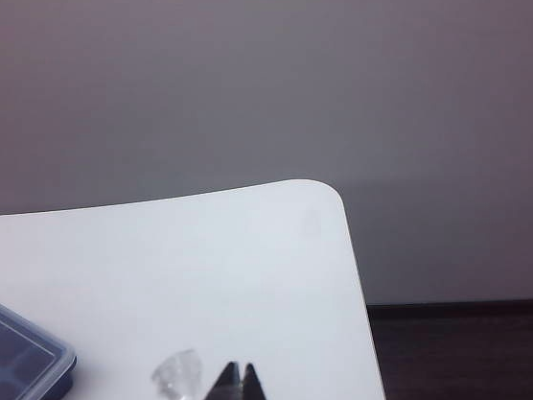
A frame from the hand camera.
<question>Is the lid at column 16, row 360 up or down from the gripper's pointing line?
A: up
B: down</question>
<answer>B</answer>
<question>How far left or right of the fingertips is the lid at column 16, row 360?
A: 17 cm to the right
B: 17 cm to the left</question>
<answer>B</answer>
